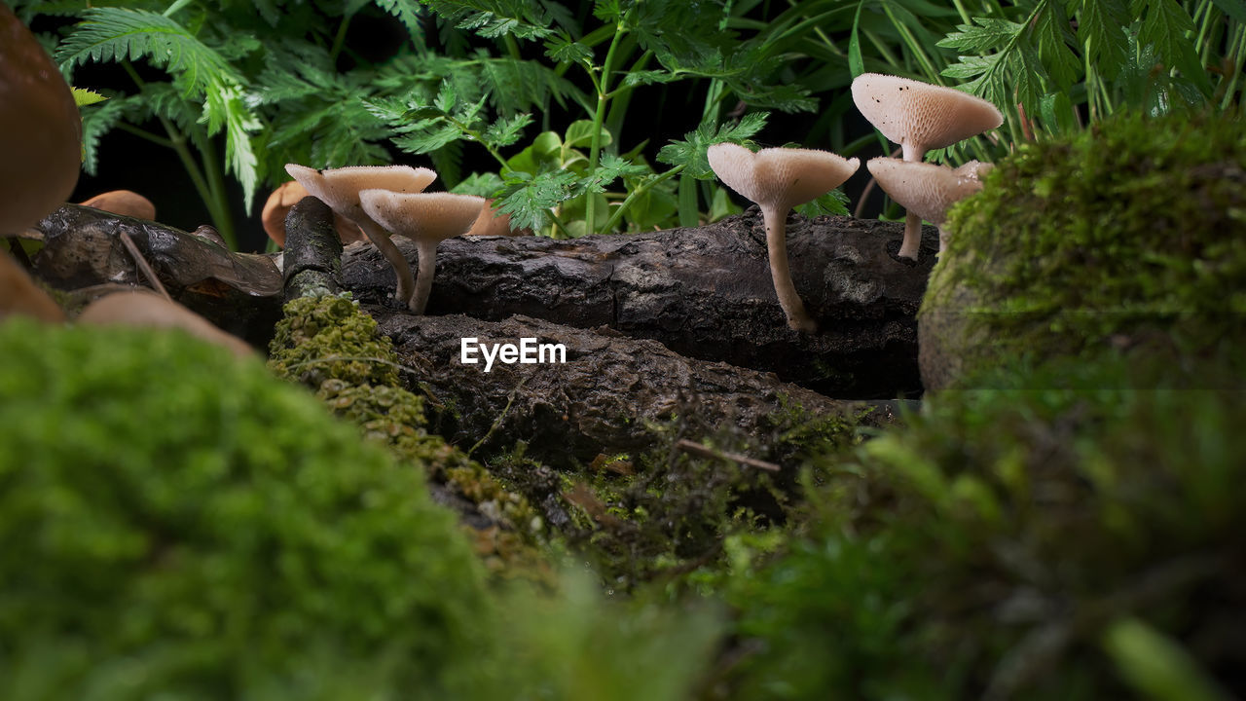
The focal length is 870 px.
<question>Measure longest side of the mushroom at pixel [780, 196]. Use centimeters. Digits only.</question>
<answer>3.5</answer>
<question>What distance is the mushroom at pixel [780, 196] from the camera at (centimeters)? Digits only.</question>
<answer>17.1</answer>
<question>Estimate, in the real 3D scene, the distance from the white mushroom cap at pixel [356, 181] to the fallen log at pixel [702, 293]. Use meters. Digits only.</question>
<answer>0.077</answer>
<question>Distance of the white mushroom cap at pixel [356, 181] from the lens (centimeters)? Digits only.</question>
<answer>18.2</answer>
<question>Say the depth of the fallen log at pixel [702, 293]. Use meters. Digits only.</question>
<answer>0.190</answer>
